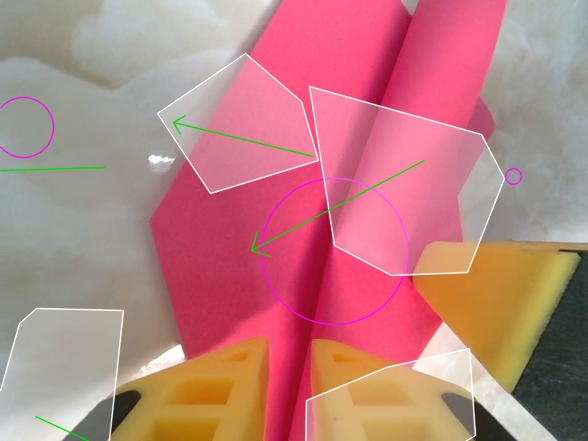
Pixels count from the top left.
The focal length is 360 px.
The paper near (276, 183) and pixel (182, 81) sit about 3.6 centimetres from each other.
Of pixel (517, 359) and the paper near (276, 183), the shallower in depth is pixel (517, 359).
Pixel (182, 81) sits 8.8 centimetres from the camera.
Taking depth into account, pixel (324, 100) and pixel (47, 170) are 7.4 centimetres apart.
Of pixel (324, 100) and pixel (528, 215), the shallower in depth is pixel (324, 100).
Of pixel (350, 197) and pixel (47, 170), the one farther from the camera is pixel (350, 197).
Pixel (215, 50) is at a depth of 9.0 centimetres.
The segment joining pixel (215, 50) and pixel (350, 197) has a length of 5.7 centimetres.
